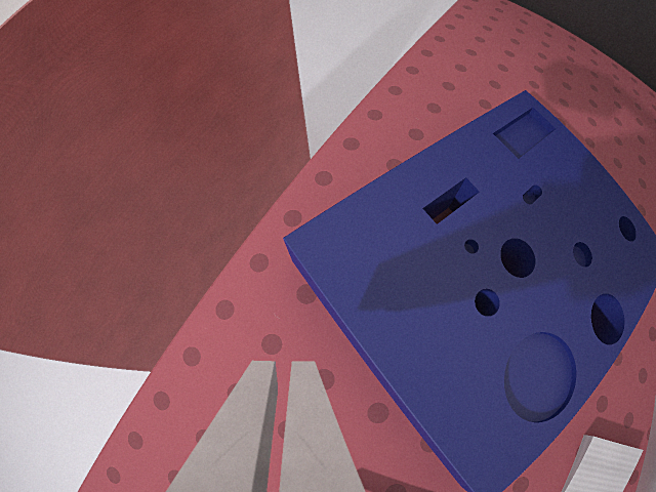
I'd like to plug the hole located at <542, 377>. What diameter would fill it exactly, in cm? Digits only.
4
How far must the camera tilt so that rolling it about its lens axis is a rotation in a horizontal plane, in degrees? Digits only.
22
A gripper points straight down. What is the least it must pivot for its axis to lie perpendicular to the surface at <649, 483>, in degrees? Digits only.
90
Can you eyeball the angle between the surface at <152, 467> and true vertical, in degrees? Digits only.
90
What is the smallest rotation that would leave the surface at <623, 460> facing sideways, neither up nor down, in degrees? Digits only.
80
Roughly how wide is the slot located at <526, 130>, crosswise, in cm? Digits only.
2
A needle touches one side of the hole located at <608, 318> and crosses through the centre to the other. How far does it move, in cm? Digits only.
3
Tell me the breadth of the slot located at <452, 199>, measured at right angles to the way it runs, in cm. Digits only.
1
